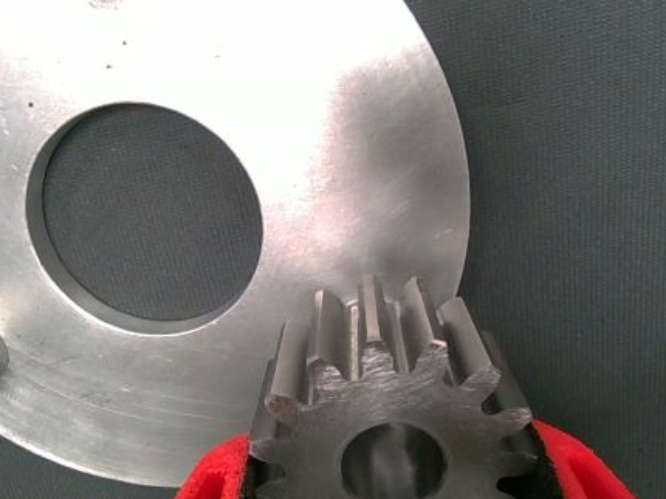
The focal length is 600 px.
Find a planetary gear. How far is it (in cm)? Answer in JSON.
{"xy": [392, 447], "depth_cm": 9.2}
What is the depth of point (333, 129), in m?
0.12
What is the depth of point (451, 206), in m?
0.12
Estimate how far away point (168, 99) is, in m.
0.12
